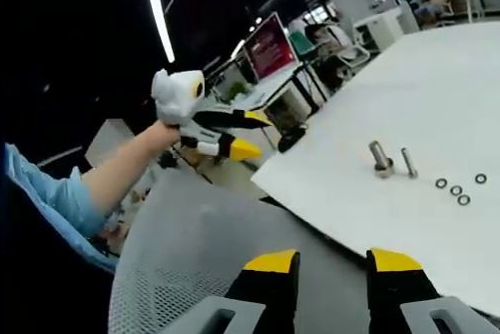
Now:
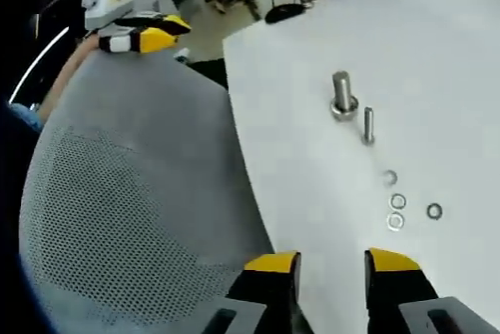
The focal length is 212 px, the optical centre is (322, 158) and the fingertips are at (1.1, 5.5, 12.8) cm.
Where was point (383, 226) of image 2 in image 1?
[455, 208]
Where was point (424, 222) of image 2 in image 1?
[480, 188]
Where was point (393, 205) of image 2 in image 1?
[455, 194]
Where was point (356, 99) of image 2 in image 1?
[389, 157]
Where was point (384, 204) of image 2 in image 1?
[449, 197]
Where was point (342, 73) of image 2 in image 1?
[374, 142]
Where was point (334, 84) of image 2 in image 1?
[372, 151]
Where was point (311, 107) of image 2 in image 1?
[360, 180]
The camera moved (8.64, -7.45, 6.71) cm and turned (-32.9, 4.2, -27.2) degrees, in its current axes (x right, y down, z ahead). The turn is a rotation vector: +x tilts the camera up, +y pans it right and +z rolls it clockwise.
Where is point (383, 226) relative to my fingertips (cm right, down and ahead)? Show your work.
Match in image 1: (455, 208)
Lens distortion: too large to triangulate
Estimated depth ≈ 20.8 cm
Right of the camera ≈ 6.4 cm
Down from the camera ≈ 7.2 cm
From the fingertips = (right, down, depth) - fingertips = (6.4, 7.2, 20.8) - (1.1, 5.5, 12.8) = (5.3, 1.7, 8.0) cm
Between the fingers? no
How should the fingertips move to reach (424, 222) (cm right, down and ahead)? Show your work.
Match in image 1: (480, 188)
Lens distortion: too large to triangulate
Estimated depth ≈ 20.1 cm
Right of the camera ≈ 10.9 cm
Down from the camera ≈ 6.9 cm
From the fingertips = (right, down, depth) - fingertips = (10.9, 6.9, 20.1) - (1.1, 5.5, 12.8) = (9.8, 1.4, 7.3) cm
Between the fingers? no
